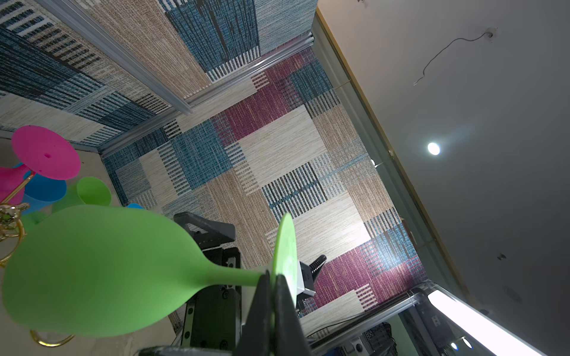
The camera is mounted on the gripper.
Can you tell how far point (231,129) is from the camera?
1: 0.813m 2: 0.178m 3: 0.380m 4: 0.083m
1: 0.813m
What depth would a depth sensor at the camera report for point (194,177)?
1: 0.424m 2: 0.812m
2: 0.812m
Which object lies further away from the lens, point (493,81) or point (229,308)?
1: point (229,308) 2: point (493,81)
2: point (493,81)
Checking: how far is point (247,113) from my camera right now?
1: 1.401m 2: 0.813m
2: 0.813m
What distance separates point (495,200) from point (190,67)?
1: 2.306m 2: 1.175m
1: 2.306m
Does the gap between the lens and point (495,200) exceed 0.7m?
1: No 2: Yes
2: Yes
Quick one: depth of point (190,67)?
1: 0.357m 2: 1.213m 3: 0.658m
3: 0.658m
